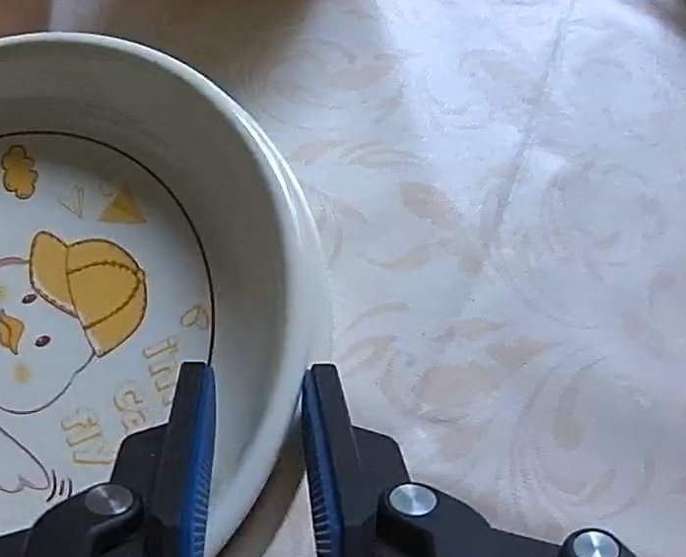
What's the camera depth reading for the point at (616,366)?
=> 17.2 cm.
Out of the point at (110,412) and the point at (524,418), which is closer in?
=> The point at (110,412).
Estimate the true distance between the point at (75,353) and the point at (427,378).
=> 9.7 cm.
Depth to the point at (424,275), please.
=> 18.2 cm.
